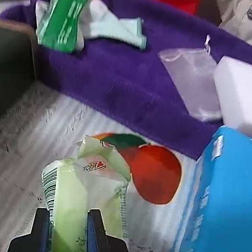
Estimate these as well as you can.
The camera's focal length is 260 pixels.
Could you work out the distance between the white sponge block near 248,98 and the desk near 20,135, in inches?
8.2 inches

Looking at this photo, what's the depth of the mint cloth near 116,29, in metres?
0.299 metres

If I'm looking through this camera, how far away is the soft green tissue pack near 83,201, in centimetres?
11.3 centimetres

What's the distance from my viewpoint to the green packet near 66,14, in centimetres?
28.1 centimetres

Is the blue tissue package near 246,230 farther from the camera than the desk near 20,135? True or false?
False

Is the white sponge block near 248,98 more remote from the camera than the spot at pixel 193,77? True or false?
False

